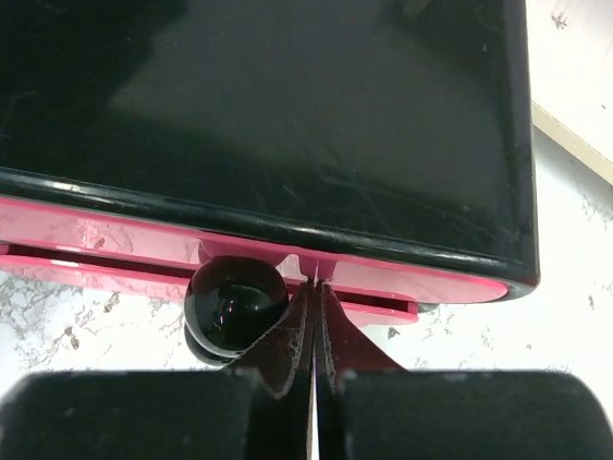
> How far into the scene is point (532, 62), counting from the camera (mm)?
318
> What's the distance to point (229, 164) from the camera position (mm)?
107
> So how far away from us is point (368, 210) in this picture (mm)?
113
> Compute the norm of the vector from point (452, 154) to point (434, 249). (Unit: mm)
32
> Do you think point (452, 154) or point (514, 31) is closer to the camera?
point (452, 154)
